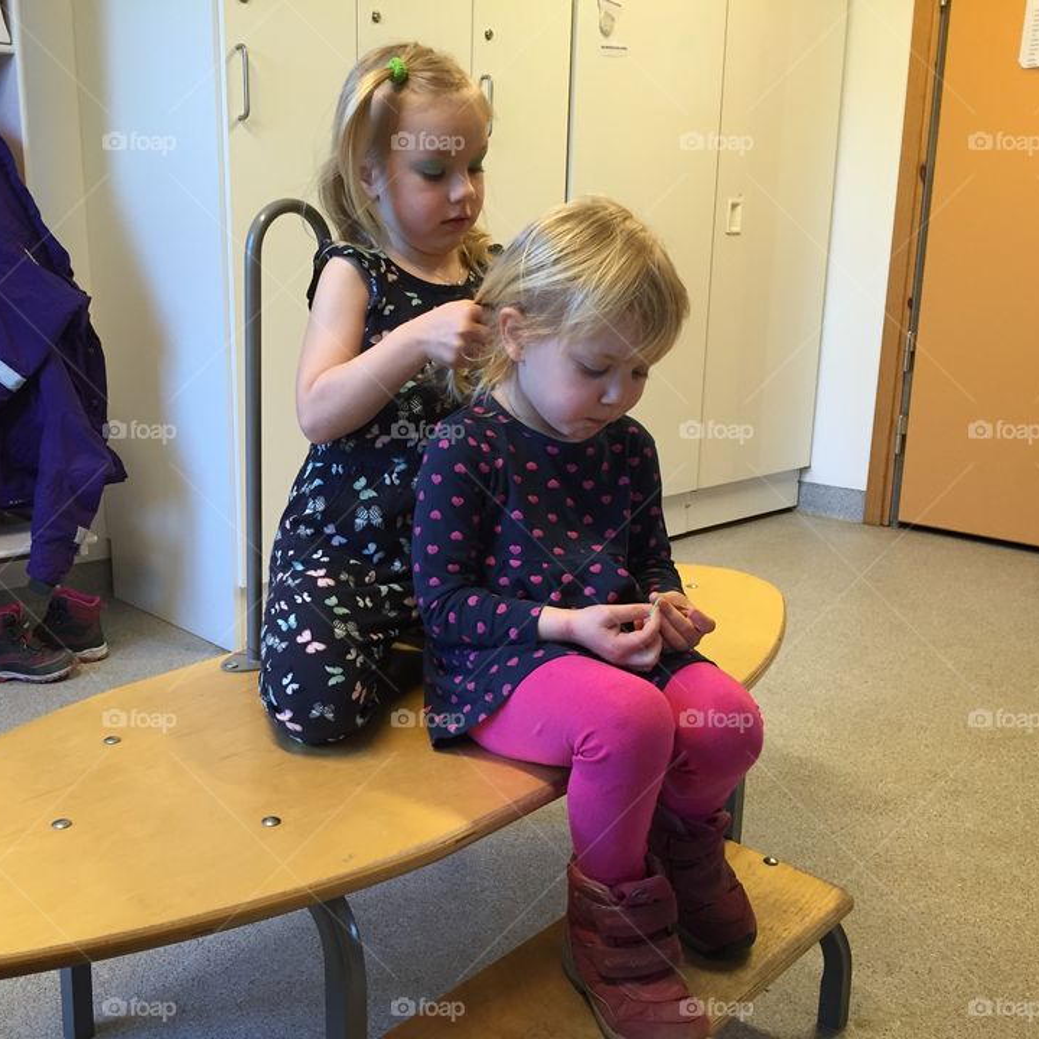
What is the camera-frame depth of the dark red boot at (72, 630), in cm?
244.3
